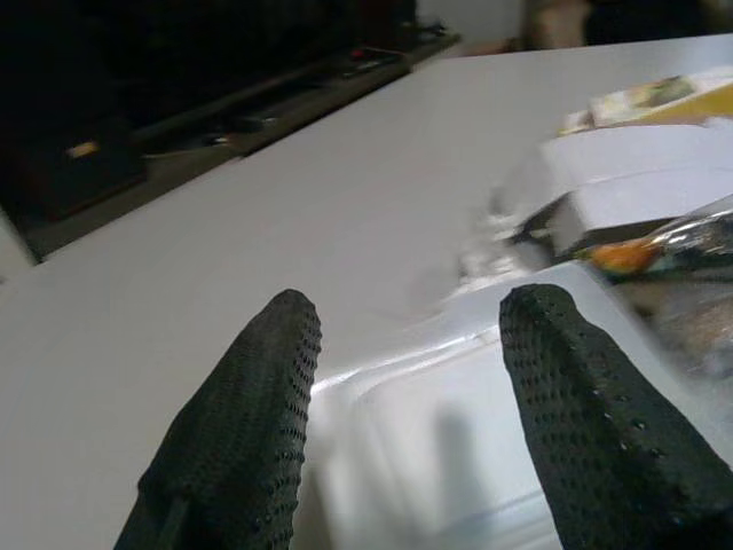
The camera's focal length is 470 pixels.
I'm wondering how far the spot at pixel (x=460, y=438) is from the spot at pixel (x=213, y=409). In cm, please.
14.0 cm
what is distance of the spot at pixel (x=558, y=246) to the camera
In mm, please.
308 mm
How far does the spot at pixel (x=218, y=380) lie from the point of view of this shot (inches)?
2.7 in
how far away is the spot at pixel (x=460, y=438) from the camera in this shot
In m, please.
0.184 m
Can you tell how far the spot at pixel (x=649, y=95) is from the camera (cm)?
45.0 cm
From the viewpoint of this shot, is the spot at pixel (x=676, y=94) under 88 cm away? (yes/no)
yes
